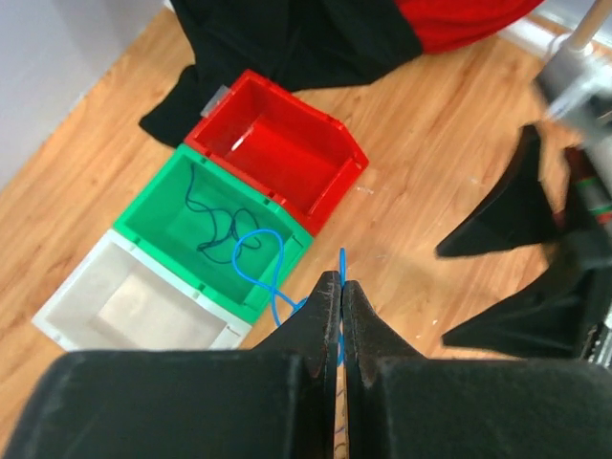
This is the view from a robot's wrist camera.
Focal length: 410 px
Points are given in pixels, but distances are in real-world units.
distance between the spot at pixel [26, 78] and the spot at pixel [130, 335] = 335 millimeters
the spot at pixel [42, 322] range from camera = 440 millimeters
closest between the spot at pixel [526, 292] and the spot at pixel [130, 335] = the spot at pixel [526, 292]
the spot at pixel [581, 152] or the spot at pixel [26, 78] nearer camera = the spot at pixel [581, 152]
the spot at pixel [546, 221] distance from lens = 280 millimeters
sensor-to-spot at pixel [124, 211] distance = 465 millimeters
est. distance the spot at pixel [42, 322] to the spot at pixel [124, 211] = 136 millimeters
